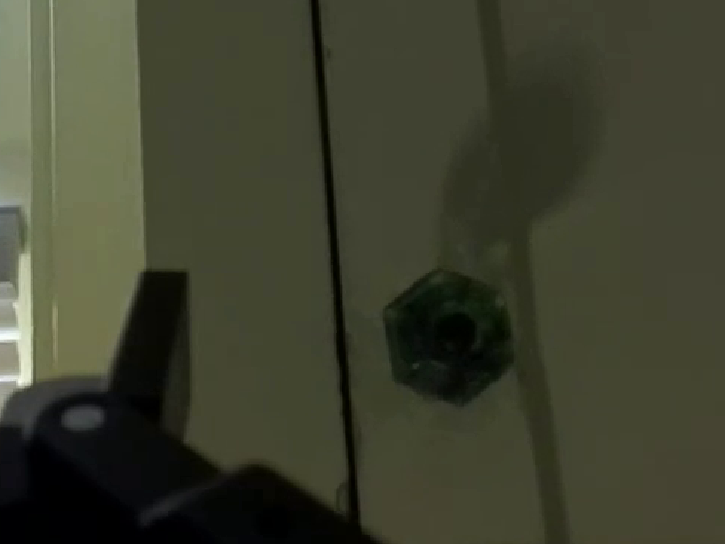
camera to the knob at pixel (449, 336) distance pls The depth is 23.4cm.
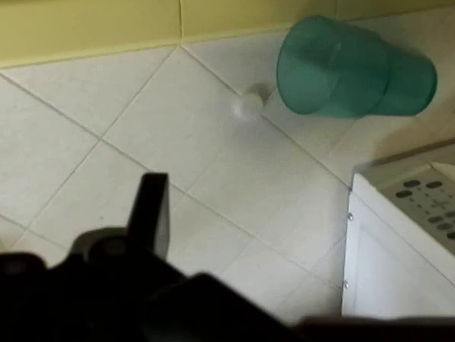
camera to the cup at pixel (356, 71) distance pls The depth is 47.1cm.
